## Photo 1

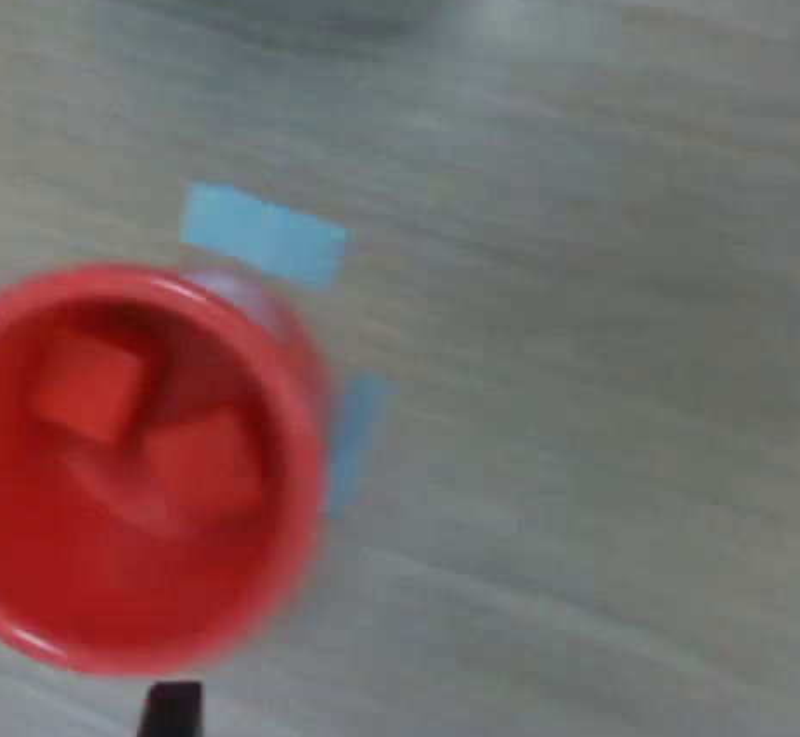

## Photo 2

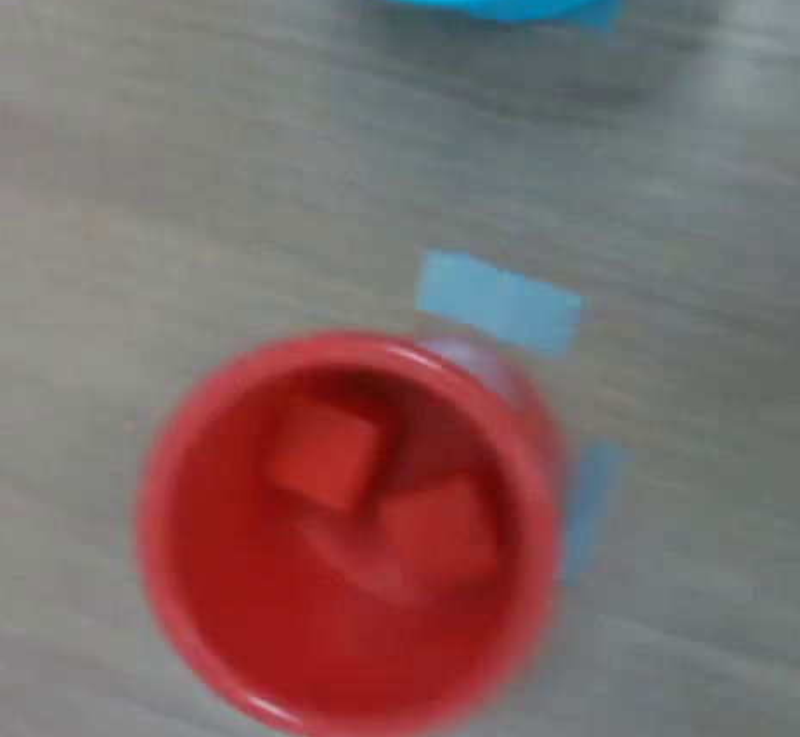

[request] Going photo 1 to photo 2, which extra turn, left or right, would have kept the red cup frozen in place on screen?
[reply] right
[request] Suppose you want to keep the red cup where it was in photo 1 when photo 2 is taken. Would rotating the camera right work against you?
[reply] no
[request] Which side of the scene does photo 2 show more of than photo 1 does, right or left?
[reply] left
